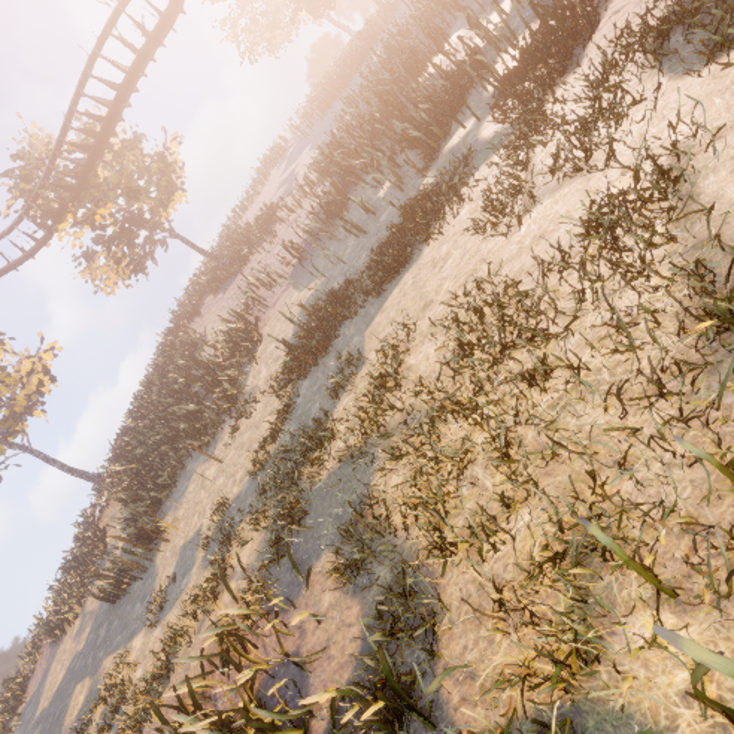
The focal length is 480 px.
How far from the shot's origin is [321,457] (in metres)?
9.04

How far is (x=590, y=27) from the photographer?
8.82 m

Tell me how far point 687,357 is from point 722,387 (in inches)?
18.3

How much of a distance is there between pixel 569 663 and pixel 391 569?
83.9 inches

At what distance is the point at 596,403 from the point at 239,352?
1601cm

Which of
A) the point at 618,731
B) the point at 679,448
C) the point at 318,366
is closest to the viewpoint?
the point at 618,731

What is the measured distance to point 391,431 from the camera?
7.33 meters

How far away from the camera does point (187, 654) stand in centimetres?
917

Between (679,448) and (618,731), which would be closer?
(618,731)

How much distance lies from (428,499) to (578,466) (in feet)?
5.86

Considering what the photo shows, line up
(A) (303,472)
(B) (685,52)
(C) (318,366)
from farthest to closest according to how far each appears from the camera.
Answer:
(C) (318,366)
(A) (303,472)
(B) (685,52)

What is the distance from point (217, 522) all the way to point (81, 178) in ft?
68.6

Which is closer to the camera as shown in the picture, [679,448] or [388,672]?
[679,448]

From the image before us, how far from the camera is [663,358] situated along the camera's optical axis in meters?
3.89

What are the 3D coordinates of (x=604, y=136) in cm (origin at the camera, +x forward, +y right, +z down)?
(649, 314, -301)

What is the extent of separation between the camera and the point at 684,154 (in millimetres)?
5215

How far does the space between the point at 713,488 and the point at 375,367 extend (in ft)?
21.5

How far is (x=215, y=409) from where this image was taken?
61.7ft

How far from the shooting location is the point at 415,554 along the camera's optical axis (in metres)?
5.24

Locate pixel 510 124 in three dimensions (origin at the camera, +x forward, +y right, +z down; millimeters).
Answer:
(9184, 2678, -4466)

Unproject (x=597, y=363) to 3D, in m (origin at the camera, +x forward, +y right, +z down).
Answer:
(4.58, 2.22, -0.02)

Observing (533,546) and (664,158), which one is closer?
(533,546)

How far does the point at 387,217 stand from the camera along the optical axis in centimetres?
1370
